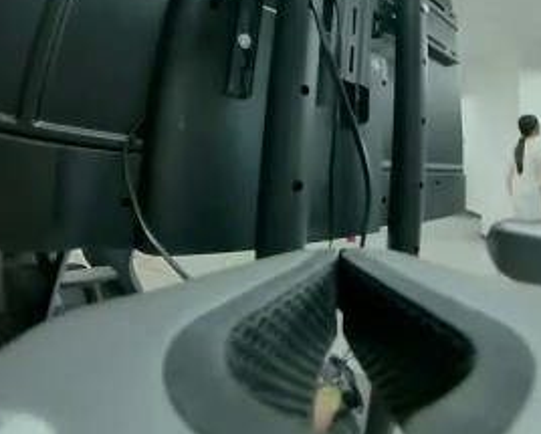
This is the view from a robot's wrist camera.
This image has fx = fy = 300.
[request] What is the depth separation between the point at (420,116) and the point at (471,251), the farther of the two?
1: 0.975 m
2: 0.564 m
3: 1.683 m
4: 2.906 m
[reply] 4: 2.906 m
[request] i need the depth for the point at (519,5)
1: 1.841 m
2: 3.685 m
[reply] 1: 1.841 m
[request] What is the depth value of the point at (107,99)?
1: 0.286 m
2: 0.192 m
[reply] 1: 0.286 m
